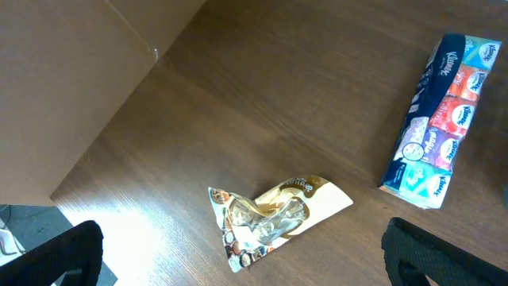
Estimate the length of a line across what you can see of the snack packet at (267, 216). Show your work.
Actual size: about 19.9 cm
Opposite edges: (221, 230), (345, 193)
Size in the image = sqrt((345 - 221)^2 + (230 - 193)^2) = 129 px
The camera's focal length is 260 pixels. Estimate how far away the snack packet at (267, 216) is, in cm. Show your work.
Distance from the camera = focal length * actual size / size in the image = 260 * 19.9 / 129 = 40.1 cm
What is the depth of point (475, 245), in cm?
36.0
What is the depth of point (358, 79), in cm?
47.1
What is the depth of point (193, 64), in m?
0.567
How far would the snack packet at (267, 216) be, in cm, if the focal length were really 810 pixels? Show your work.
Distance from the camera = focal length * actual size / size in the image = 810 * 19.9 / 129 = 125.0 cm
